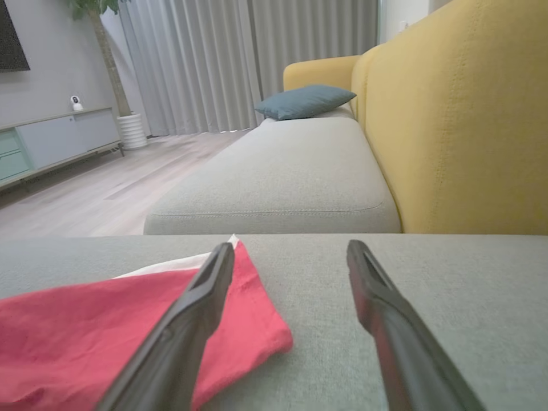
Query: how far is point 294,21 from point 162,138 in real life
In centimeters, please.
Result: Approximately 218.3 centimeters
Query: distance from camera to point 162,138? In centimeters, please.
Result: Approximately 392.5 centimeters
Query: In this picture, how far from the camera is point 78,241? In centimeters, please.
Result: Approximately 46.0 centimeters
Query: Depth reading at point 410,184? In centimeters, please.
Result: Approximately 51.4 centimeters
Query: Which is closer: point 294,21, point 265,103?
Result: Point 265,103
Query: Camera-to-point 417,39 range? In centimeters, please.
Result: Approximately 53.1 centimeters
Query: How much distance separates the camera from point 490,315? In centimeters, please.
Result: Approximately 20.9 centimeters
